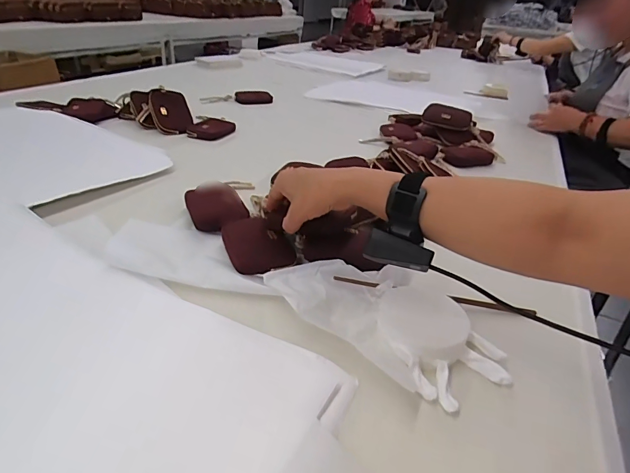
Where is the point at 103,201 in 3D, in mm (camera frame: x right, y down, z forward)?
(-357, -60, 672)

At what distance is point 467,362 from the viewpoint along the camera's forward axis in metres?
0.41

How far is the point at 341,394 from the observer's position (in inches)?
14.11

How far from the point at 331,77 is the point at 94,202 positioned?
1330 millimetres

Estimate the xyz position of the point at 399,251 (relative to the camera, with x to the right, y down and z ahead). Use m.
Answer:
(0.087, 0.015, 0.412)

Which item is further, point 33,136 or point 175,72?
point 175,72

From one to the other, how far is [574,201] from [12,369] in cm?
56.1

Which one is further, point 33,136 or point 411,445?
point 33,136

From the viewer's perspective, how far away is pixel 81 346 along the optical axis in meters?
0.42

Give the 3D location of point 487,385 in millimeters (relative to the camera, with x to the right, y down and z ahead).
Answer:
(169, 146, 390)

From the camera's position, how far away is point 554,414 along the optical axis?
368mm

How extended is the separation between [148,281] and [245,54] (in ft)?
6.00

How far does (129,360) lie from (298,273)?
20.2 centimetres

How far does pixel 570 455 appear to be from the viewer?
0.34 meters

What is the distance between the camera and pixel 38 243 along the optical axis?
0.52m

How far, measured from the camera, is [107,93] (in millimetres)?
1549

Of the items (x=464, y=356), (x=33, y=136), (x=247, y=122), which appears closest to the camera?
(x=464, y=356)

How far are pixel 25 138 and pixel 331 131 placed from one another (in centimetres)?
81.8

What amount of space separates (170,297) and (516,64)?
2509mm

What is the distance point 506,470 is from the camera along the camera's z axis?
32.5 cm

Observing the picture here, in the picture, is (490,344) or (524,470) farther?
(490,344)

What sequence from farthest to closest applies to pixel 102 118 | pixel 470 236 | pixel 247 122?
pixel 247 122, pixel 102 118, pixel 470 236

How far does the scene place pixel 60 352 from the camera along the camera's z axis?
0.42 m
